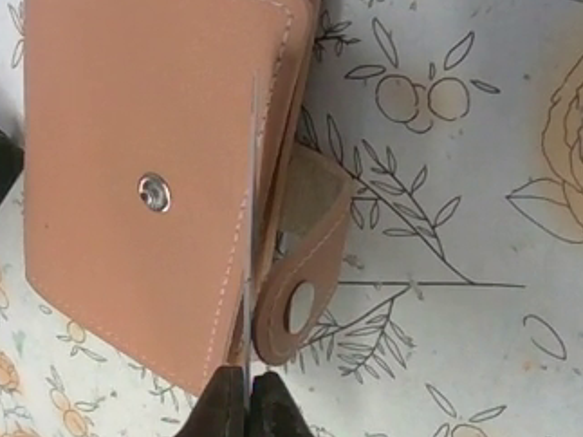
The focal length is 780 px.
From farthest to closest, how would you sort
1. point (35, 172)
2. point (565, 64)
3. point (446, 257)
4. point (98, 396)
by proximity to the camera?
1. point (98, 396)
2. point (35, 172)
3. point (446, 257)
4. point (565, 64)

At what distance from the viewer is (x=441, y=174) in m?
0.155

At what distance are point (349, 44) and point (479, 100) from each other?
0.028 m

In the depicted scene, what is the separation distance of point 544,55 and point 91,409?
187 mm

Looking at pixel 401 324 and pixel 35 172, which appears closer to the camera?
pixel 401 324

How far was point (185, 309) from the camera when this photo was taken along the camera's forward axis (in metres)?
0.182

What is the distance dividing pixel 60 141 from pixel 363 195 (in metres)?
0.075

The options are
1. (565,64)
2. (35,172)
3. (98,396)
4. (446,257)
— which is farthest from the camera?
(98,396)

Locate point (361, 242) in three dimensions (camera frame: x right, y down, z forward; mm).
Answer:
(15, 6, 171)

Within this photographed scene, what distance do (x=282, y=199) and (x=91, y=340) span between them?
0.113 metres

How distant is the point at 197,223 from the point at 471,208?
58mm

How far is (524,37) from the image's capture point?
0.137 meters

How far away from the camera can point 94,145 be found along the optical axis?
18.1 centimetres

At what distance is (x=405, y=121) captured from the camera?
0.509 feet

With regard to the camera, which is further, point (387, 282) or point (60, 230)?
point (60, 230)

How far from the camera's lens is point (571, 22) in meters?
0.132

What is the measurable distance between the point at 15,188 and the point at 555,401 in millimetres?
166

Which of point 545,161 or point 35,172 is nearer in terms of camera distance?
point 545,161

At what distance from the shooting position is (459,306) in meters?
0.162

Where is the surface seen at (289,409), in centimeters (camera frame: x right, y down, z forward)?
(0.0, 2.9, 11.7)

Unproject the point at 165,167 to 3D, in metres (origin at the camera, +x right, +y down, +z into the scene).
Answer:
(-0.028, -0.011, 0.171)

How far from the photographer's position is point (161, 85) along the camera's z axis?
0.536 ft

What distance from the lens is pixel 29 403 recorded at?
0.280 metres
